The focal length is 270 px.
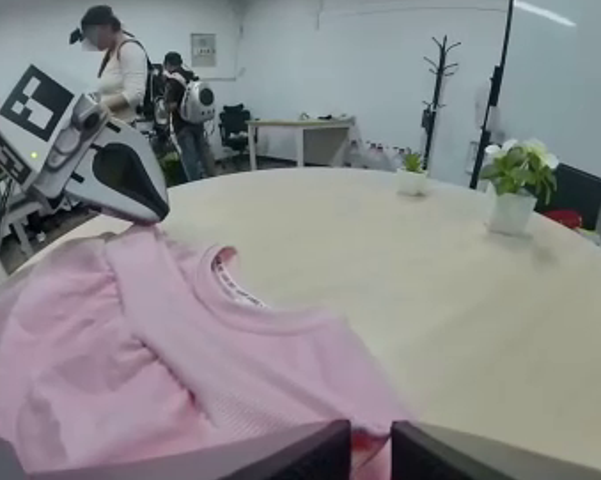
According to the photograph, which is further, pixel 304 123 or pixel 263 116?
pixel 263 116

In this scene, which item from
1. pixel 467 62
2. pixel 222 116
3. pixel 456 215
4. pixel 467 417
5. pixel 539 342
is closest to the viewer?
pixel 467 417

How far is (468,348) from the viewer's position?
0.160m

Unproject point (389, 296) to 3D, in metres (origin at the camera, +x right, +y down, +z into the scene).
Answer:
(0.078, 0.050, 0.224)

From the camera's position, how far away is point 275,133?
463.3 cm

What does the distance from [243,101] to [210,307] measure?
548.9 cm

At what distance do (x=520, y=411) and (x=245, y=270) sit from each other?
0.869ft

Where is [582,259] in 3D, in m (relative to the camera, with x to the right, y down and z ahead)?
(0.425, 0.008, 0.268)

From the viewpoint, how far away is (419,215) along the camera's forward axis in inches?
16.04

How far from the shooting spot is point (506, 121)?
2.696 feet

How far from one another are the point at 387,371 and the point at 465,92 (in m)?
3.139

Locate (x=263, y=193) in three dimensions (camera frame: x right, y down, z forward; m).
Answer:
(-0.070, -0.087, 0.519)

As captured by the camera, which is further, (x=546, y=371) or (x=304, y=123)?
(x=304, y=123)

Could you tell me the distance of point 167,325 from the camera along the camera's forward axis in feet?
0.639

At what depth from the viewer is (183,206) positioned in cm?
48.3

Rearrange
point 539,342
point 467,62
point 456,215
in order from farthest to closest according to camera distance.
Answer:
point 467,62 > point 456,215 > point 539,342

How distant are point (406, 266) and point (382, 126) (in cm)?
332.1

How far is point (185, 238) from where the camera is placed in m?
0.358

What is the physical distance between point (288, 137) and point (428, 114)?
2.406 meters

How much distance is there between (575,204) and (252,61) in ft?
16.930

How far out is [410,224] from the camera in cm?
37.3

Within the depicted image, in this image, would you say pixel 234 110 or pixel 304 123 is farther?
pixel 234 110

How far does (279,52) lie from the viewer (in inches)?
159.90
